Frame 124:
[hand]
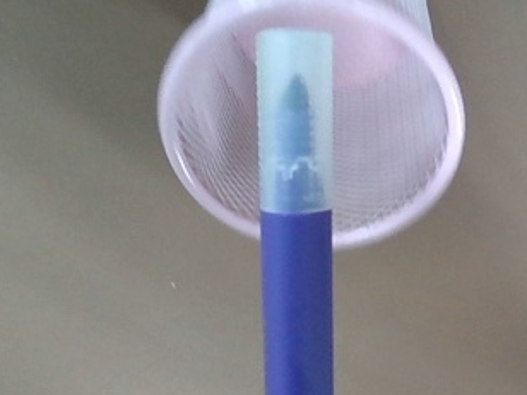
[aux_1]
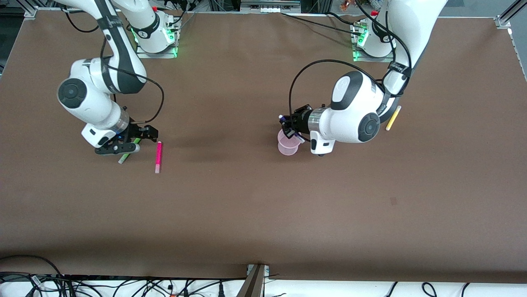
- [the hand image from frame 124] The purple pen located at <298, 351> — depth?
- ~13.8 cm
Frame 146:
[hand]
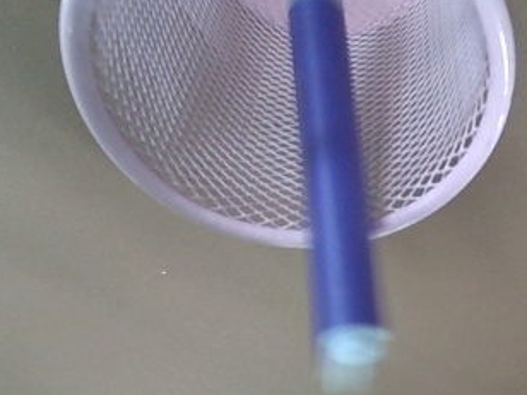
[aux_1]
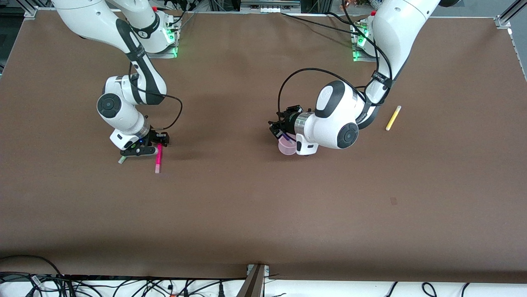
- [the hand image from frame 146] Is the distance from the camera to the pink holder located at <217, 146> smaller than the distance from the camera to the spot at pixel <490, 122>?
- No
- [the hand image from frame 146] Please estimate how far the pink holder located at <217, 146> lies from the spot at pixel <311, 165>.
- ~3.8 cm
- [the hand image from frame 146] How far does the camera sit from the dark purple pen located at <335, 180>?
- ~14.4 cm
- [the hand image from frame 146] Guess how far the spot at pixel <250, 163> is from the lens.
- ~18.0 cm
